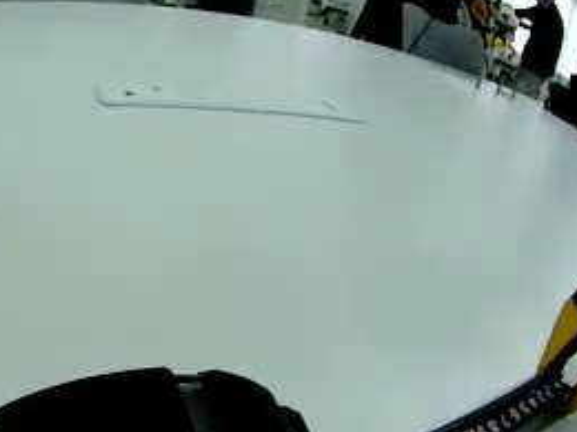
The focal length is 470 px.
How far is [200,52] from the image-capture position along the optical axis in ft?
2.082

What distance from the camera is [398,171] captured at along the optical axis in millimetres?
444

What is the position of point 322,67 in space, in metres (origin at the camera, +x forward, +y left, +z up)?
(0.752, -0.066, 0.243)

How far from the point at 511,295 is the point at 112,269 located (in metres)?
0.276

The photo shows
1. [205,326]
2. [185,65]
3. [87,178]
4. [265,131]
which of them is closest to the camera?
[205,326]

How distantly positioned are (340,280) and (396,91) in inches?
23.02

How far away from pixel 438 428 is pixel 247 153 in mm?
256

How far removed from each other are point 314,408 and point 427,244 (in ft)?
0.615

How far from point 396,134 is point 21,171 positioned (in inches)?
16.58

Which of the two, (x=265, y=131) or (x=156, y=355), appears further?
(x=265, y=131)

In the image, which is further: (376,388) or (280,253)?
(280,253)

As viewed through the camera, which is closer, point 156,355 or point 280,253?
point 156,355

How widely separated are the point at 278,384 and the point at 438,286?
0.149 metres

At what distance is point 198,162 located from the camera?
0.335m

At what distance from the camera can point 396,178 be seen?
0.427 m

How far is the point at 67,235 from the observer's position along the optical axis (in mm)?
225

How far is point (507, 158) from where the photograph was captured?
659mm

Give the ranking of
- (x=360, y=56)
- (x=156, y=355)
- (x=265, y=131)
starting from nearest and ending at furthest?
1. (x=156, y=355)
2. (x=265, y=131)
3. (x=360, y=56)

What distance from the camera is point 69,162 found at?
287 mm

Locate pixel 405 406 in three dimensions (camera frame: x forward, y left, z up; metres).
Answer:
(0.201, -0.058, -0.085)

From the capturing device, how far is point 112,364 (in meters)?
0.170

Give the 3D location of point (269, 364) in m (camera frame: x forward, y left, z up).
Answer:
(0.198, 0.006, -0.064)

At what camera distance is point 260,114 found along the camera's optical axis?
468mm
